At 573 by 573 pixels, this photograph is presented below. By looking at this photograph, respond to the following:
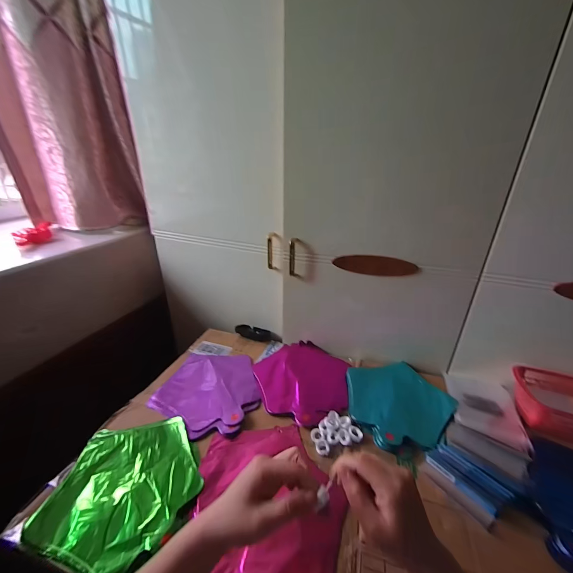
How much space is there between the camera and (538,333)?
3.340 feet

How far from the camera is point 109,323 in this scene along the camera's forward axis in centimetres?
114.2

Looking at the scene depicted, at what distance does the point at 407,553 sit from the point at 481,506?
0.319 meters

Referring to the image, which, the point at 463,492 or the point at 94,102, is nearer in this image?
the point at 463,492

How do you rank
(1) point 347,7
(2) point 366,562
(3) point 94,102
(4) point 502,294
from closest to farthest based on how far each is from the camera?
(2) point 366,562 < (1) point 347,7 < (3) point 94,102 < (4) point 502,294

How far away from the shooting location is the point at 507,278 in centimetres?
102.8

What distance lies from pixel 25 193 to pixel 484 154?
1447 mm

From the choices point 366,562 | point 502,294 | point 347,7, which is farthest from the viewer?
point 502,294

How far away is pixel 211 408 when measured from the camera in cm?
62.0

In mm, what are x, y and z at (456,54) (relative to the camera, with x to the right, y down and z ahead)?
(320, -435, 521)

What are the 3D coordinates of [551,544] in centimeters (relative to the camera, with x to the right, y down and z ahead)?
(40.3, 39.2, 42.3)

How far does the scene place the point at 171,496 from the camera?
17.84 inches

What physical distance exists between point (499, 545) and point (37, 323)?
4.033ft

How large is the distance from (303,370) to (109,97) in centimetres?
109.1

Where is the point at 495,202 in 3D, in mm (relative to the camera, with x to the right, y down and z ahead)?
(439, -175, 584)

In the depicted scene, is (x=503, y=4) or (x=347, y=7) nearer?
(x=503, y=4)

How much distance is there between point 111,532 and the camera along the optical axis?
0.415 metres

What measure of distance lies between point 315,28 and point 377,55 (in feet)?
0.451

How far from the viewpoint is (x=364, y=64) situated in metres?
0.590

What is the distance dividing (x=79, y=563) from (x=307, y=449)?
1.210 feet

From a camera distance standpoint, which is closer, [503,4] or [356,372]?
[503,4]

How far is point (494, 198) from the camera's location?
1.908 ft

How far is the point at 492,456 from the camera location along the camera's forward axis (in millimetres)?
522
